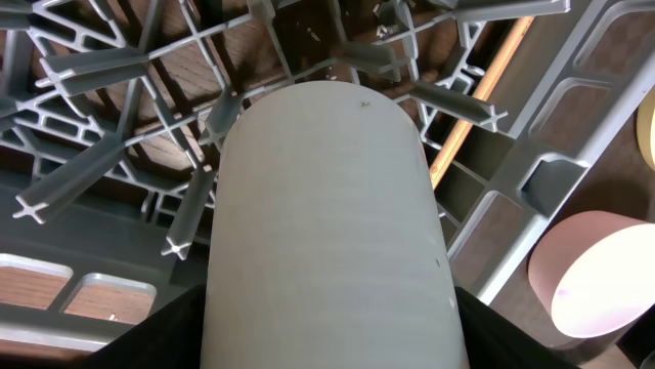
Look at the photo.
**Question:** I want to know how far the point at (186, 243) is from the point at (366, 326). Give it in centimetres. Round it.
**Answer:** roughly 11cm

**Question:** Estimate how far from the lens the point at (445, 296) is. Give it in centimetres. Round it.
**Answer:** roughly 8cm

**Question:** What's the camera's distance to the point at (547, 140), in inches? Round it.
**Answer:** roughly 7in

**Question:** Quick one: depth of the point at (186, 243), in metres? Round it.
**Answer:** roughly 0.14m

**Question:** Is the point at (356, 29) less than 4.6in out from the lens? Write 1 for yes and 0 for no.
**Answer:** 0

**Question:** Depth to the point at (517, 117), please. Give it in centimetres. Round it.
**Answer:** roughly 19cm

